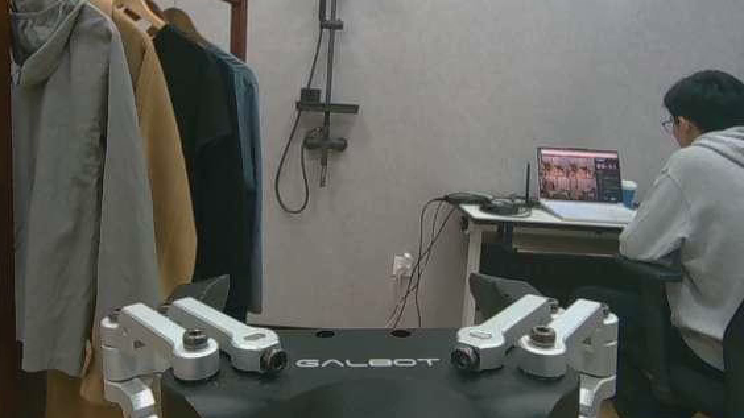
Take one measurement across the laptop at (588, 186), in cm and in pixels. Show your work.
Physical span ~ 33.2 cm
Opposite edges: (539, 184), (620, 188)
Span in pixels = sqrt((620 - 539)**2 + (188 - 184)**2) = 81 px
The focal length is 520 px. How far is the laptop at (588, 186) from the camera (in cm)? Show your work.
Depth = focal length * physical span / span in pixels = 520 * 33.2 / 81 = 213.1 cm
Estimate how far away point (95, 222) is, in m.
0.871
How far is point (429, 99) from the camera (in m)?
2.321
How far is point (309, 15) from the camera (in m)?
2.305
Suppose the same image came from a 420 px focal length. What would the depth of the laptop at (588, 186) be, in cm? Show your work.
Depth = focal length * physical span / span in pixels = 420 * 33.2 / 81 = 172.1 cm
